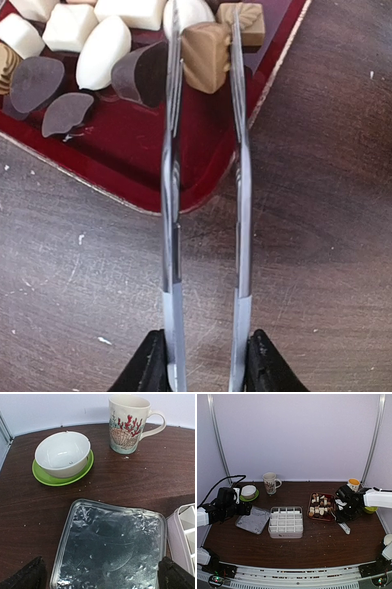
In terms of depth, which comes first from the camera: the tan chocolate cube at (202, 56) or point (0, 119)?
Answer:
The tan chocolate cube at (202, 56), by the look of it.
Quick one: depth of point (326, 172) (centimeters)?
Answer:
It's roughly 13.9 cm from the lens.
Give the 3D distance separating point (0, 119) and the tan chocolate cube at (202, 56). I need it in centimeters.
Answer:
Close to 12.0 cm.
